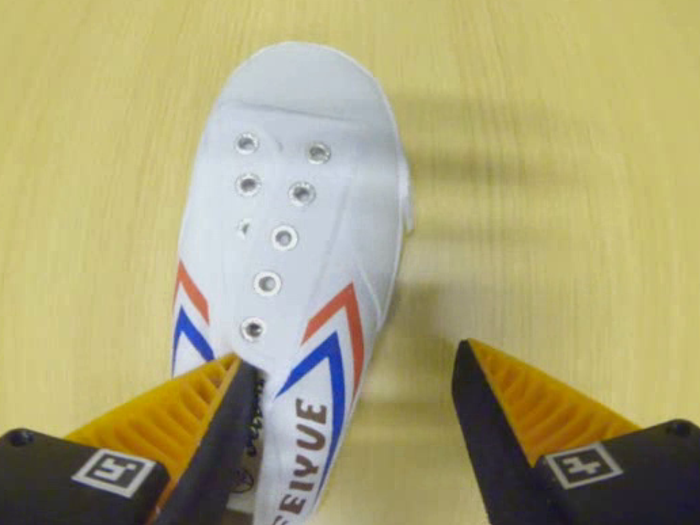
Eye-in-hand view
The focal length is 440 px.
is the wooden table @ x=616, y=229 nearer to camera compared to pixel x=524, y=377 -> no
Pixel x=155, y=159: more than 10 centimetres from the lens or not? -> yes
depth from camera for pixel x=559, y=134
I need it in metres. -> 0.189 metres
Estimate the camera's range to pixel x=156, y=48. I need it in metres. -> 0.203 metres
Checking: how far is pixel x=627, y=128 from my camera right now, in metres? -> 0.189 metres
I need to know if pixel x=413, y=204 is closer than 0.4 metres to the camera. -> yes
